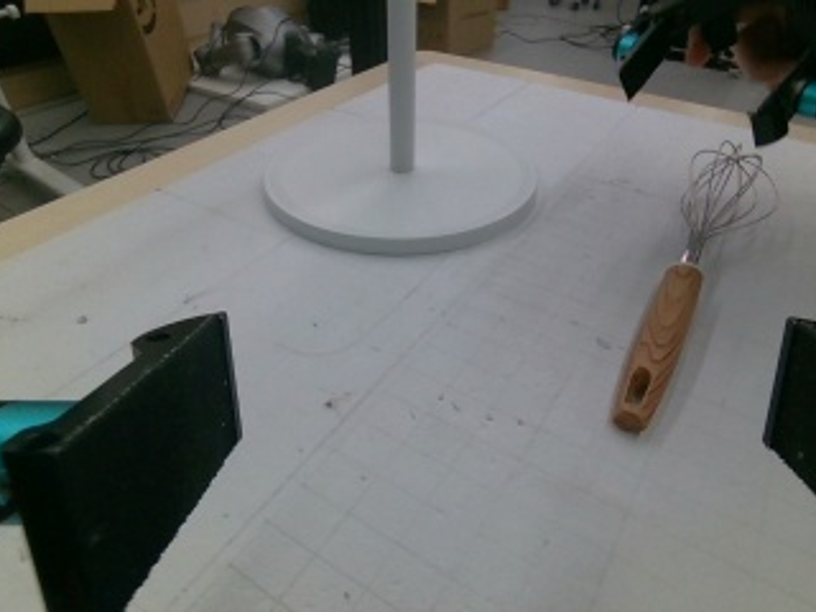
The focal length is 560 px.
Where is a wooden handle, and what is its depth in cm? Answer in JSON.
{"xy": [669, 314], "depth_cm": 29.1}
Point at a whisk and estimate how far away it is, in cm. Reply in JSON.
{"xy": [722, 205], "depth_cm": 43.2}
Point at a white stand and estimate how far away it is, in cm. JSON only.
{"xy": [429, 200], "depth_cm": 39.5}
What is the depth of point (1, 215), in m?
1.56
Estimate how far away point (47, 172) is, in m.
1.59
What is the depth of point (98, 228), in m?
0.37
